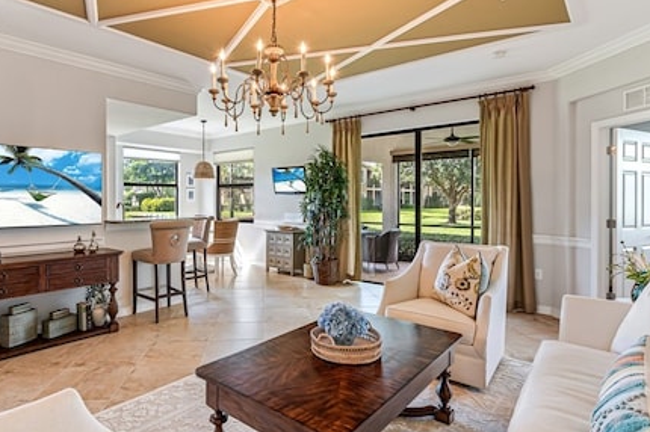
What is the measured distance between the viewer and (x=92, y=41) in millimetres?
3176

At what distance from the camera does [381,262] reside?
6927 millimetres

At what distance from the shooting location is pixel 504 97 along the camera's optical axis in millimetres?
4789

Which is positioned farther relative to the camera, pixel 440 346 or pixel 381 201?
pixel 381 201

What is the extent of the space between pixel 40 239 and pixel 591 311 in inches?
170

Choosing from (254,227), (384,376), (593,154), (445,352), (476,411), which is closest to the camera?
(384,376)

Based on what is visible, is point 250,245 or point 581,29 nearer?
point 581,29

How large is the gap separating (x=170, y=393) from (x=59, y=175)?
7.65 ft

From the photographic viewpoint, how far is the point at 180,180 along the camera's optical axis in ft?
26.0

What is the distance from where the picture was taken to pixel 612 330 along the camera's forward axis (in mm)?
2422

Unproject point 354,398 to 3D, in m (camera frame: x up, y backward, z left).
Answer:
(-0.71, -1.59, -0.10)

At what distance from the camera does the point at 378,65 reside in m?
4.19

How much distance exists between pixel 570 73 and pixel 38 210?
547cm

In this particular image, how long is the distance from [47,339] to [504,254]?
385cm

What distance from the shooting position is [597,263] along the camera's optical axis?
4.37 m

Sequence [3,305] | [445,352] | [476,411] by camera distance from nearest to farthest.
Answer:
1. [445,352]
2. [476,411]
3. [3,305]

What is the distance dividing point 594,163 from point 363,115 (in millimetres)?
2878

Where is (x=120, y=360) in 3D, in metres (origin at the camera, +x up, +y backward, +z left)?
(-1.16, -3.02, 1.66)

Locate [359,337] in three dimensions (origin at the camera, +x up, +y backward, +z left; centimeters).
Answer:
(-58, -195, -15)

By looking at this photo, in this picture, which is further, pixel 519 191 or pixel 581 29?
pixel 519 191

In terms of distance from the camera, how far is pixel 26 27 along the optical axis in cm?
286

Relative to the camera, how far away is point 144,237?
4.31m

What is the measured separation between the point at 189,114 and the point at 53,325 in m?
2.74
